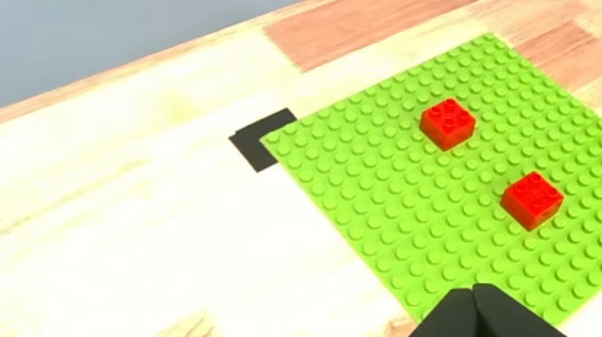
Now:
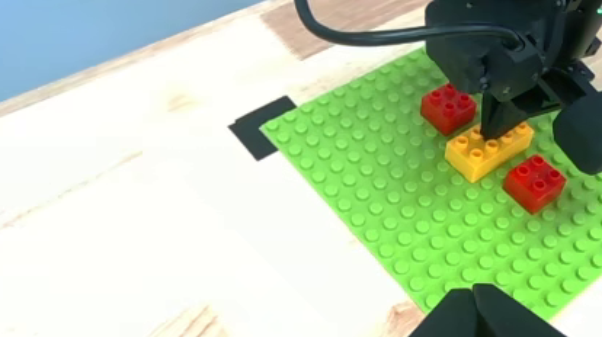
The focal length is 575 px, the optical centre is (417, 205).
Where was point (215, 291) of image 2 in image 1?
[212, 302]
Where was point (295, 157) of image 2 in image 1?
[295, 170]
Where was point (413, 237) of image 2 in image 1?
[411, 251]
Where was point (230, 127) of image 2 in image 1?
[230, 138]
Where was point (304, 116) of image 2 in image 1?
[305, 129]
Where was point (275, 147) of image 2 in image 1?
[275, 159]
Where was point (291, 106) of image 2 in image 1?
[292, 119]
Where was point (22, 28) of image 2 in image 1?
[23, 34]
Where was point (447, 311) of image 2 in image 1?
on the gripper
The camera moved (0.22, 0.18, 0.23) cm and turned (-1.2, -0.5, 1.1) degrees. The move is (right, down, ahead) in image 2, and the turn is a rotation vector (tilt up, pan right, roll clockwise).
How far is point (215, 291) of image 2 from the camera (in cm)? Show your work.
Same point in image 1: (212, 302)
Lens distortion: small
With the camera's turn undone = (212, 302) rotated by (1.2, 0.5, -1.1) degrees = (220, 293)
Shift in x = 220 - 215 = 5 px, too small to triangulate
Estimated depth: about 36.5 cm
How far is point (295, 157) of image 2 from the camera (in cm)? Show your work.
Same point in image 1: (295, 170)
Lens distortion: small
With the camera's turn undone = (295, 170) rotated by (1.2, 0.5, -1.1) degrees = (299, 160)
Shift in x = 299 - 295 = 4 px, too small to triangulate
Estimated depth: about 43.4 cm
